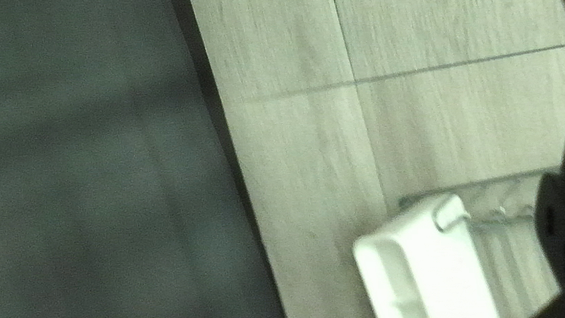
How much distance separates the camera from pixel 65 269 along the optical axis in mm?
614

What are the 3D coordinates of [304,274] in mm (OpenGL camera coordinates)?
(22, -112, -692)

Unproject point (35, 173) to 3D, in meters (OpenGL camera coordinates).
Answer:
(-0.205, -0.012, -0.611)

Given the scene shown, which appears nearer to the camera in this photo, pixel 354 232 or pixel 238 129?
pixel 354 232

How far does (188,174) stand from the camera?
71.9cm

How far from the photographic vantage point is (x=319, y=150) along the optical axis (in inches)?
24.66

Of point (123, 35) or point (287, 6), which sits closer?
point (287, 6)

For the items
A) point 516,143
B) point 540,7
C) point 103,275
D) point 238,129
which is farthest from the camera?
point 238,129

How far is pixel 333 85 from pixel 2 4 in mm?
287

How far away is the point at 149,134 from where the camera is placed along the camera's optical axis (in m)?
0.696

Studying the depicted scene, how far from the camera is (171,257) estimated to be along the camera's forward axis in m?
0.687

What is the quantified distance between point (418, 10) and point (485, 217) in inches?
6.39

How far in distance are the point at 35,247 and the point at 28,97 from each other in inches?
4.97

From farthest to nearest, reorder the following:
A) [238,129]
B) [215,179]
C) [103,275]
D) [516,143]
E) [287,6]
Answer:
1. [215,179]
2. [238,129]
3. [103,275]
4. [287,6]
5. [516,143]

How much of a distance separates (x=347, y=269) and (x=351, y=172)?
3.87 inches

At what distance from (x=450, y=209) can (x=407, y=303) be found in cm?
8.3

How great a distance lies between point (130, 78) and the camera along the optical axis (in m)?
0.691

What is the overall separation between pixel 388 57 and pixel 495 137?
0.103 meters

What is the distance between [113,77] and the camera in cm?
68.0

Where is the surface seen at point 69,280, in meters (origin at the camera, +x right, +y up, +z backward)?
(-0.178, -0.103, -0.615)

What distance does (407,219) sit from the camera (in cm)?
49.5

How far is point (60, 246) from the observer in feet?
2.016
